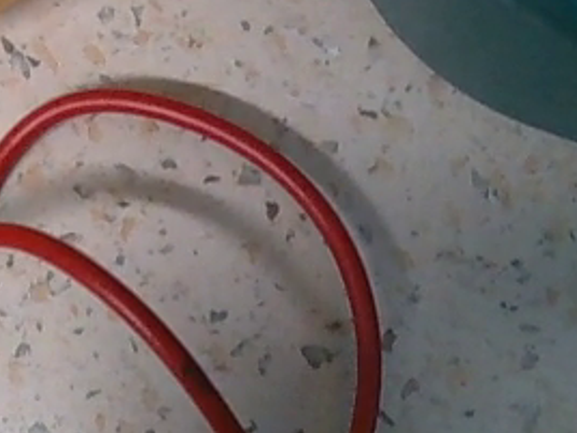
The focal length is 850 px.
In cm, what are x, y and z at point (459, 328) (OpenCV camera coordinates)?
(2.4, 1.6, 11.7)

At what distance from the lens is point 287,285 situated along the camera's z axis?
0.385 feet

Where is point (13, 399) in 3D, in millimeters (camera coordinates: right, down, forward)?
(-39, 26, 115)

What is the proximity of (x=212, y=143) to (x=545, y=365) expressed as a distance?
0.182 ft

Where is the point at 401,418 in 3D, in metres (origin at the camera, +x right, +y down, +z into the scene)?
(0.016, 0.028, 0.115)

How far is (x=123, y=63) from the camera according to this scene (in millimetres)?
121

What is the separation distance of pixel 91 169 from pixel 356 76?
3.9 centimetres

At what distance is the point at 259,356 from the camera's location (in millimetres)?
116

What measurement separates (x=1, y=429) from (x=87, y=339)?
0.018 meters

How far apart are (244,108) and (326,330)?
0.108 feet

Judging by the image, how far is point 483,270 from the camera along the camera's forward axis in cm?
11.8

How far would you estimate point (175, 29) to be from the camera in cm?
12.1

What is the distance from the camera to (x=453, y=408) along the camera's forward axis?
0.116 meters

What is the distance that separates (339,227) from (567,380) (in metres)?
0.038

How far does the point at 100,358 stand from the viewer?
0.116 meters

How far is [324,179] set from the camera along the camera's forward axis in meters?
0.119

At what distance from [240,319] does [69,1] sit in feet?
0.167

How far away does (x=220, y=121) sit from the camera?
4.58 inches
